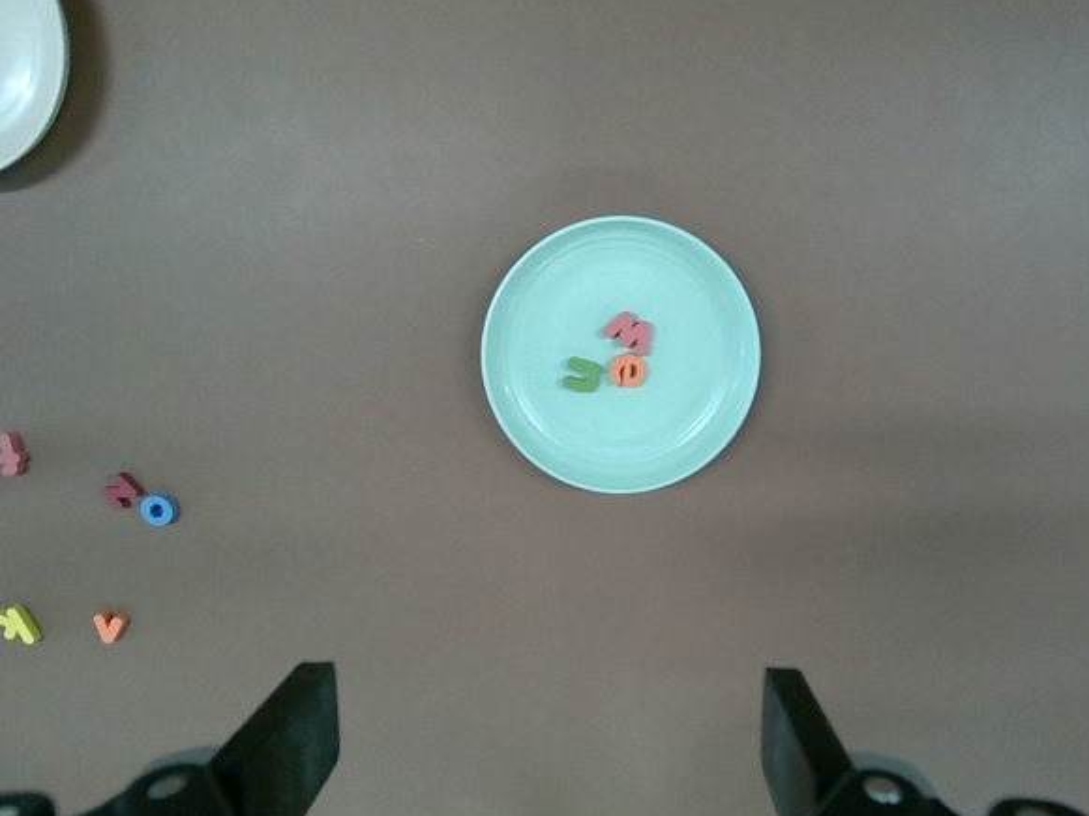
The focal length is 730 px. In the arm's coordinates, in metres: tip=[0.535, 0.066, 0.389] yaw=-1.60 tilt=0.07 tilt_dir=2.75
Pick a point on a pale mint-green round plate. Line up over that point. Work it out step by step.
Pale mint-green round plate: at (613, 439)
Going straight down, the gripper lands at: (597, 406)
Error right in the image ≈ 0.013 m
Error up in the image ≈ -0.026 m
Image right, in the arm's axes = (cos(yaw), sin(yaw)) = (cos(-1.60), sin(-1.60)) = (-0.029, -1.000)
Image up, in the arm's axes = (-sin(yaw), cos(yaw)) = (1.000, -0.029)
Move = error right · image right + error up · image up = 0.013 · (-0.029, -1.000) + (-0.026) · (1.000, -0.029) = (-0.026, -0.012) m
Target = tip + move = (0.535, 0.066) + (-0.026, -0.012) = (0.509, 0.054) m
Length of the move = √((-0.026)² + (-0.012)²) = 0.029 m
Lined up before the move (within 0.02 m)? 0.029 ≥ 0.02, so no
